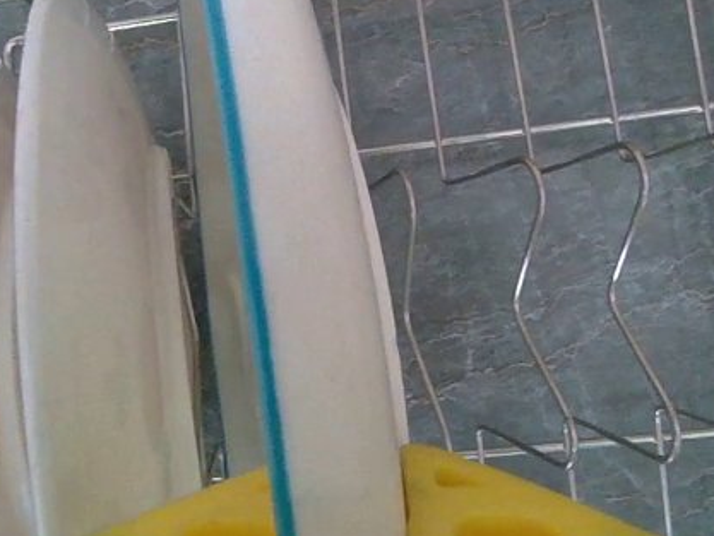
[request] What distance is there between the spot at 446,96 and the spot at 493,504 (centimetres)?
[reply] 21 centimeters
[request] Estimate the distance from the camera to the spot at 341,341. Report lengths in centimetres.
[reply] 6 centimeters
[request] Estimate depth: the spot at 446,96. Report lengths in centimetres.
[reply] 26 centimeters
[request] What depth does the camera see the spot at 605,196 at (centimetres)?
[reply] 25 centimeters
[request] What's the distance from my viewpoint to the spot at 493,504 (centimetres)?
[reply] 7 centimeters
[request] Tell me the distance from the camera to the spot at 708,326. Report lengths in centimetres.
[reply] 25 centimeters
[request] How much distance separates the camera from the spot at 365,151 (centimetres)?
[reply] 26 centimeters
